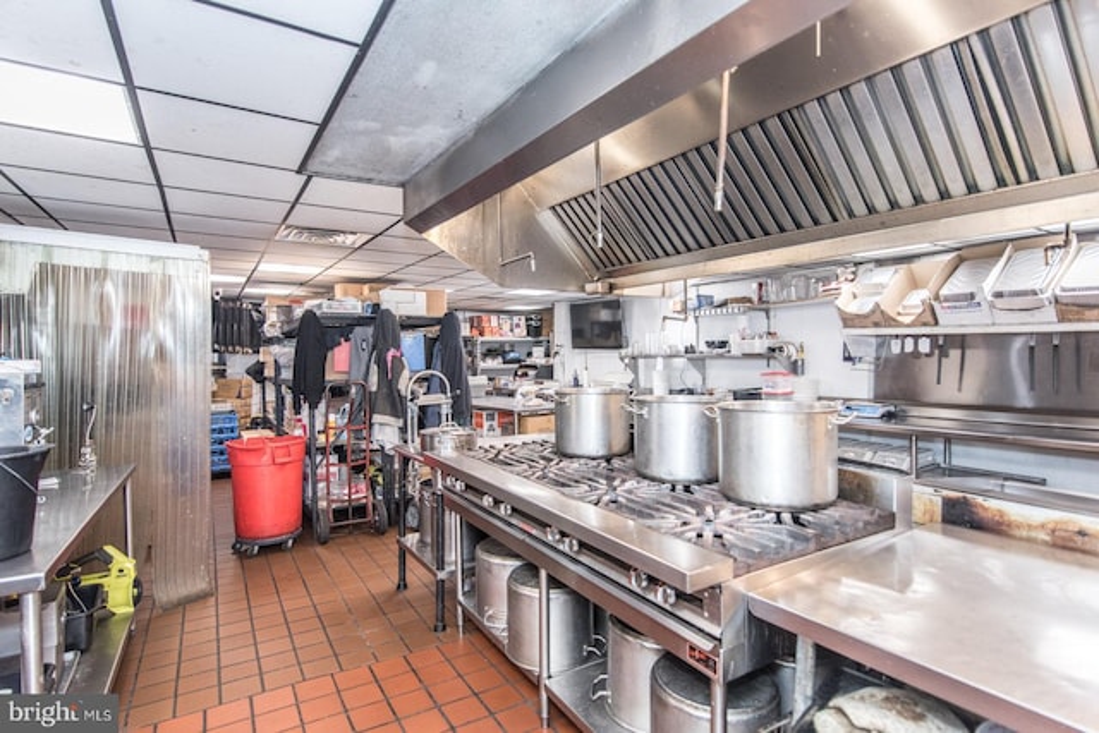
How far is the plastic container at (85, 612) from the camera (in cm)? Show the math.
Edge pixels: (86, 585), (82, 652)
Physical size ≈ 29.2 cm
Size in pixels = √((86 - 82)² + (652 - 585)²) = 67 px
Focal length ≈ 580 px
Depth = focal length · physical size / size in pixels = 580 · 29.2 / 67 = 252.8 cm
